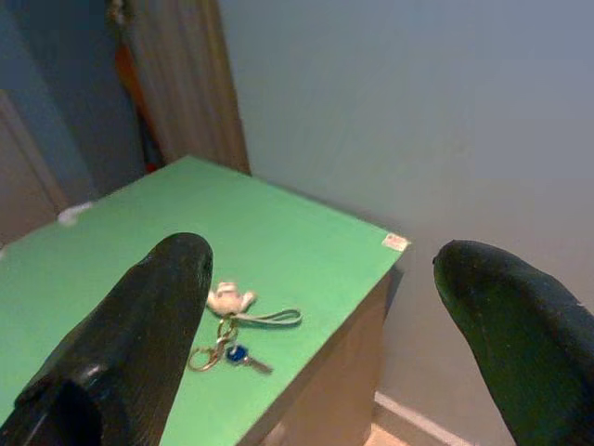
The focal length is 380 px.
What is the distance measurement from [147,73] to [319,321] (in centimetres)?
77.6

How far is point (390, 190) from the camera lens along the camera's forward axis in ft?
1.593

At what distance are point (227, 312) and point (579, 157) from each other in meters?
0.365

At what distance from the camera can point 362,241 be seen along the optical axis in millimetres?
482

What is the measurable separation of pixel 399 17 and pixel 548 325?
0.386m

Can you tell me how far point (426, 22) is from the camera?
0.363 metres

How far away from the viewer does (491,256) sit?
0.280 ft

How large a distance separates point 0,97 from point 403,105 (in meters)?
1.003

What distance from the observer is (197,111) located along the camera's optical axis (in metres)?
0.853

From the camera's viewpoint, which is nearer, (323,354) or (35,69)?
(323,354)

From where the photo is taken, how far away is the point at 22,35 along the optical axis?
916 mm

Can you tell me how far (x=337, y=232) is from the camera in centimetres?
49.9

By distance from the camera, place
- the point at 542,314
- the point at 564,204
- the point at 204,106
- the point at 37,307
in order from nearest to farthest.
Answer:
1. the point at 542,314
2. the point at 564,204
3. the point at 37,307
4. the point at 204,106

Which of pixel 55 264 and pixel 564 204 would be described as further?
pixel 55 264

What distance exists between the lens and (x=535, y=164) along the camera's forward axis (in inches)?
14.66

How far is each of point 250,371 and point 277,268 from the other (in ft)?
0.443

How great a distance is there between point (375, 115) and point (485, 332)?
397mm

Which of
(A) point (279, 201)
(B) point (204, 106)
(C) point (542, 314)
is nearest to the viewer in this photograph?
(C) point (542, 314)

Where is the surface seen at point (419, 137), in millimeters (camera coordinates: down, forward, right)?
(-97, 428, 135)

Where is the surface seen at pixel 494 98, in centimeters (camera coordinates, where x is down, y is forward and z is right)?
(-11.9, 36.3, 18.7)

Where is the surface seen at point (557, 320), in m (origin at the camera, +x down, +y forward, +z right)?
(0.016, 0.063, 0.043)

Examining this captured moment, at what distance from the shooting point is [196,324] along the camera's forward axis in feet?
0.307

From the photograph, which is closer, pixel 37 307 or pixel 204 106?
pixel 37 307
